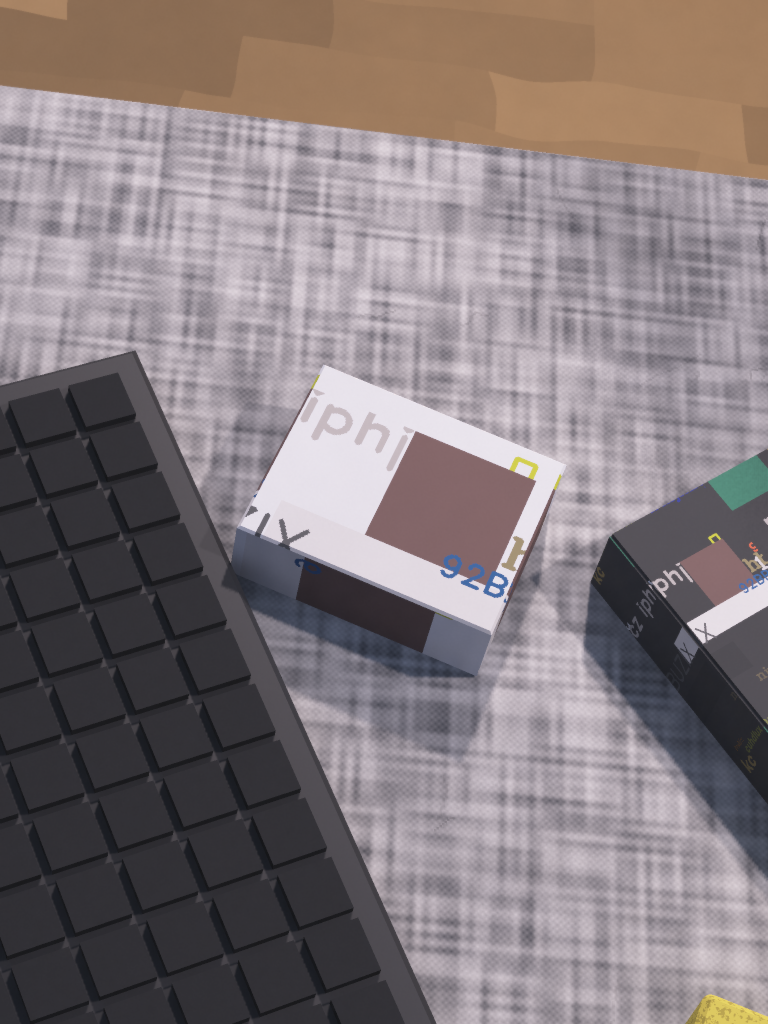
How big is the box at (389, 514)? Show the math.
Physical span ≈ 8.1 cm
Edges: (270, 464), (522, 571)
Span in pixels = √((522 − 270)² + (571 − 464)²) = 274 px
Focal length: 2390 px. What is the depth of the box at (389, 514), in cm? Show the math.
Distance = focal length × physical span ÷ span in pixels = 2390 × 8.1 ÷ 274 = 70.7 cm
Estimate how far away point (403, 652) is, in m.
0.716
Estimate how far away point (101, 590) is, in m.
0.693
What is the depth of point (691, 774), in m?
0.707
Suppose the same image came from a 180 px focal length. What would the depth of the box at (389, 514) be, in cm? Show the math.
Distance = focal length × physical span ÷ span in pixels = 180 × 8.1 ÷ 274 = 5.3 cm
